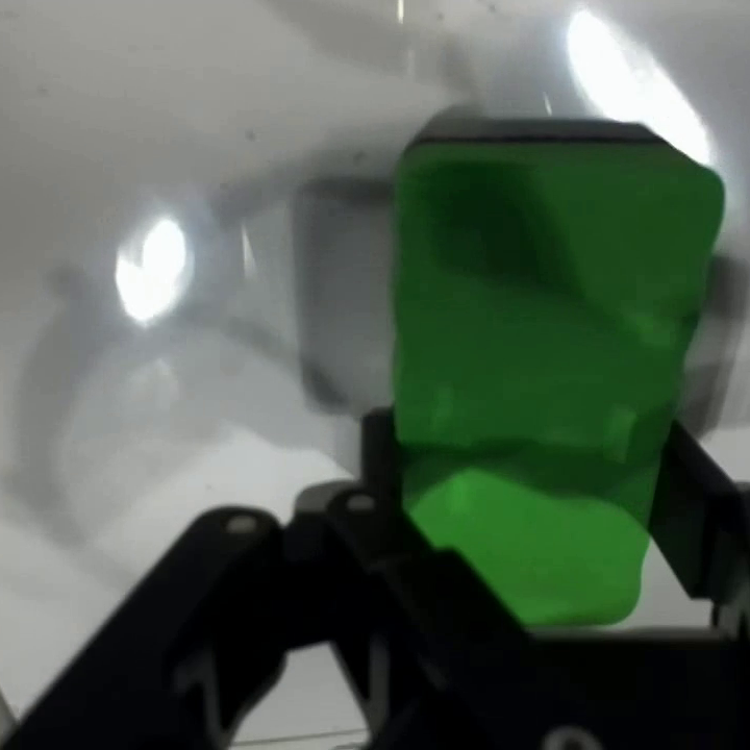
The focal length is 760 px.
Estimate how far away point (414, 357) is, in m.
0.142
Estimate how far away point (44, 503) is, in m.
0.185
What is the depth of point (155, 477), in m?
0.181
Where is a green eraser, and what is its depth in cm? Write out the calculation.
Location: (557, 225)
Edge pixels: (395, 372), (680, 375)
Size in pixels = sqrt((680 - 395)^2 + (375 - 372)^2) = 285 px
Real size: about 5.3 cm
Depth = focal length * real size / size in pixels = 760 * 5.3 / 285 = 14.1 cm
